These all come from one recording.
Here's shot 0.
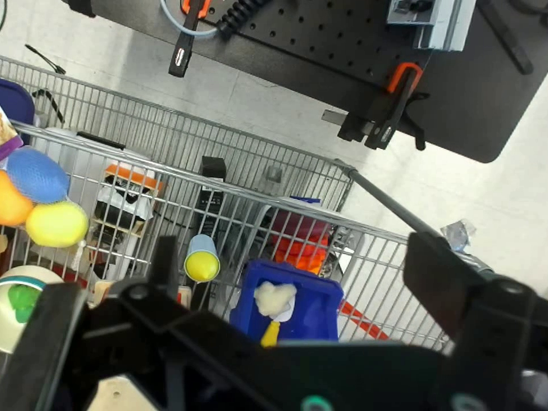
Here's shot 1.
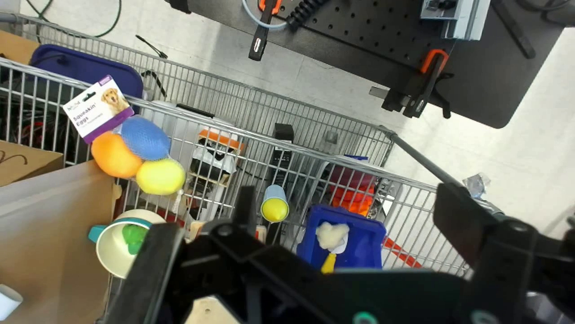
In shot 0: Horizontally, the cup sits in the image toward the left.
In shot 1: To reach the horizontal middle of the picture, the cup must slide right.
